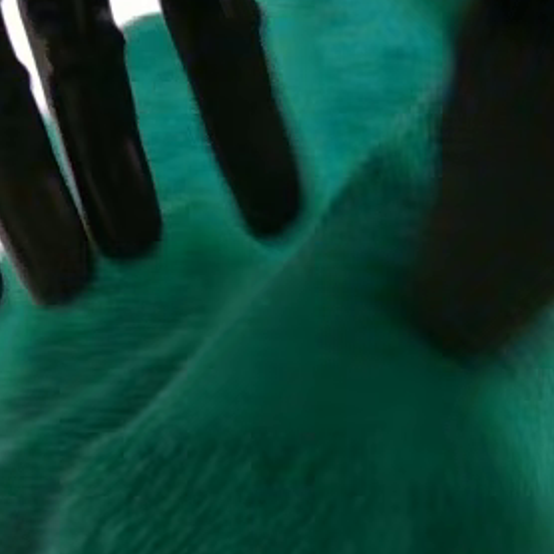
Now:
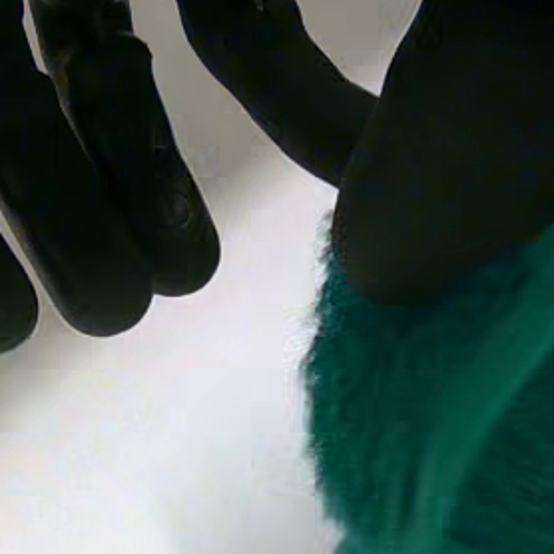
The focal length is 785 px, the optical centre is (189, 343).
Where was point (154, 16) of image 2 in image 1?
out of view
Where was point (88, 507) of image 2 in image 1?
out of view
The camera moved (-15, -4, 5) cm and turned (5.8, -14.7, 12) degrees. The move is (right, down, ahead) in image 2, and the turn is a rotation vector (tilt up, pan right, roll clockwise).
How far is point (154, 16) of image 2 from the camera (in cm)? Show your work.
Match in image 1: out of view, so can't triangulate
Estimated depth ≈ 57.5 cm
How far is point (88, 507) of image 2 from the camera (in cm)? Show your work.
Match in image 1: out of view, so can't triangulate
Estimated depth ≈ 42.7 cm
